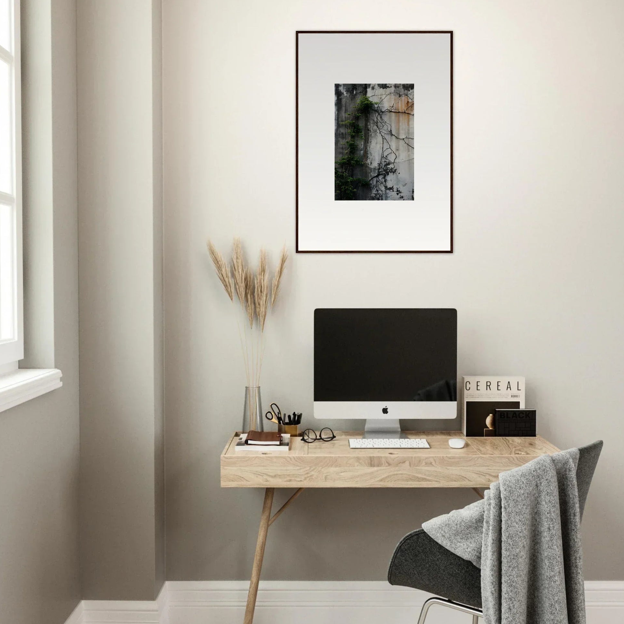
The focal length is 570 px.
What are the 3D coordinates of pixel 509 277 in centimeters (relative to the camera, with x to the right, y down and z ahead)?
(79, -14, 228)

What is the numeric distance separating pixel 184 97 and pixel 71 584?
74.6 inches

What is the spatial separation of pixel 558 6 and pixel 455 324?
4.42 ft

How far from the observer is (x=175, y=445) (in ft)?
7.55

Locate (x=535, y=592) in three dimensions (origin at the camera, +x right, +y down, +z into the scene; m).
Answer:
(0.56, 0.71, 1.42)

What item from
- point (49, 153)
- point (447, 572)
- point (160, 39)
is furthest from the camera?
point (160, 39)

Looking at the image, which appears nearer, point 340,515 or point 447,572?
point 447,572

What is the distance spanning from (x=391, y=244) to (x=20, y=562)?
5.49 feet

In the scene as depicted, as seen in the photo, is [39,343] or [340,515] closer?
[39,343]

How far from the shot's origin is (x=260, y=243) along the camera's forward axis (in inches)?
89.9

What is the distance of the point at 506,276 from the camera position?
228cm

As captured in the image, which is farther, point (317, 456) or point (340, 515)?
point (340, 515)

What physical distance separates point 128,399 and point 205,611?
944 mm

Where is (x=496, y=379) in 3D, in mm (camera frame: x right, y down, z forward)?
(708, 259, 2175)

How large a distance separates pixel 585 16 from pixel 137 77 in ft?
5.81

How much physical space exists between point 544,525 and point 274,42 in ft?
6.42

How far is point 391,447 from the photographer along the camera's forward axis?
201 cm

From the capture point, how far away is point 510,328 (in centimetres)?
229

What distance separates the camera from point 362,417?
2106mm

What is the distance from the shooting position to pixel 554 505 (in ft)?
4.55

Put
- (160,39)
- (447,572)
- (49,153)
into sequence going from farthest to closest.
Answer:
1. (160,39)
2. (49,153)
3. (447,572)

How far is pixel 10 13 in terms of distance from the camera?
5.79ft

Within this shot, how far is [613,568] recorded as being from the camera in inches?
90.9
